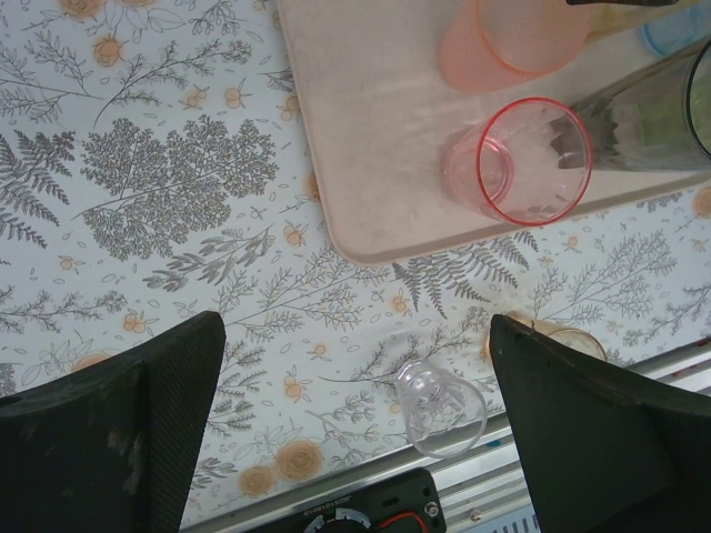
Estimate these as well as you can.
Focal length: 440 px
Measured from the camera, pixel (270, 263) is 14.1 inches away.
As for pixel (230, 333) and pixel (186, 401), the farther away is pixel (230, 333).
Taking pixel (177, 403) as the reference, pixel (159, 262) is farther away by 9.2 inches.
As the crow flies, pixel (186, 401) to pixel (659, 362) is 19.0 inches.
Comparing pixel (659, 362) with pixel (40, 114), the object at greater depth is pixel (659, 362).
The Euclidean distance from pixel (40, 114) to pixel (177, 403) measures 12.4 inches.
